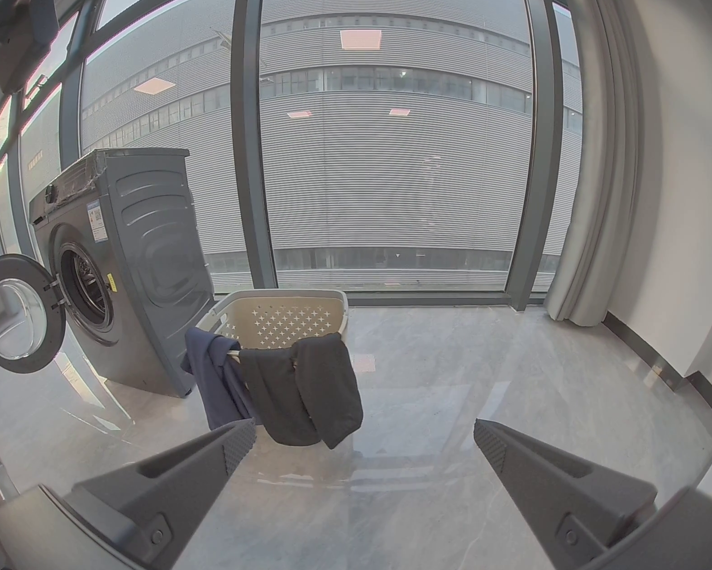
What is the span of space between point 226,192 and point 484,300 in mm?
1575

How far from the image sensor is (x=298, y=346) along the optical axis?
45.5 cm

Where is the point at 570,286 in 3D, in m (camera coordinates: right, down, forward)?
(1.152, -0.015, 0.994)

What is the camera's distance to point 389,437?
598 mm

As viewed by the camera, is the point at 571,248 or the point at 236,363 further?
the point at 571,248

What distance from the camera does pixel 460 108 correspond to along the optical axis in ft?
3.174

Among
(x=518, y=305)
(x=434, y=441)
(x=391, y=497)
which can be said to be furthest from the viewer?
(x=518, y=305)

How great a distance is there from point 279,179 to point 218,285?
754 millimetres

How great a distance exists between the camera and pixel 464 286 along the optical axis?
1.367 m

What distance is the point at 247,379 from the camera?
48.4 cm

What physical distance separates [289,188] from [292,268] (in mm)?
440

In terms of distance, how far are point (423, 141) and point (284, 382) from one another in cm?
119.0

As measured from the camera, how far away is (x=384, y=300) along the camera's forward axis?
4.287ft

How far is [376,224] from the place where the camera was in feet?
4.022

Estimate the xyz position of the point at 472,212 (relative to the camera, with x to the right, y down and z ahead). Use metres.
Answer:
(0.633, -0.403, 1.187)

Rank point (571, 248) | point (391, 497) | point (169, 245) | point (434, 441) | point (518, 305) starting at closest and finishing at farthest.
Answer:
point (391, 497)
point (434, 441)
point (169, 245)
point (571, 248)
point (518, 305)

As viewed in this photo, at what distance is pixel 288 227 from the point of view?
4.037ft

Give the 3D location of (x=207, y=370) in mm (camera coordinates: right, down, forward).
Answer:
(-338, 187, 458)

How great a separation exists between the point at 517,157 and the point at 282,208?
129.3 centimetres

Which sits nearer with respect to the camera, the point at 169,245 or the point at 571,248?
the point at 169,245

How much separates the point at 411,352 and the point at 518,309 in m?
0.806

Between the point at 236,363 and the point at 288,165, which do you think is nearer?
the point at 236,363

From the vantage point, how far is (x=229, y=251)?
1.270 meters
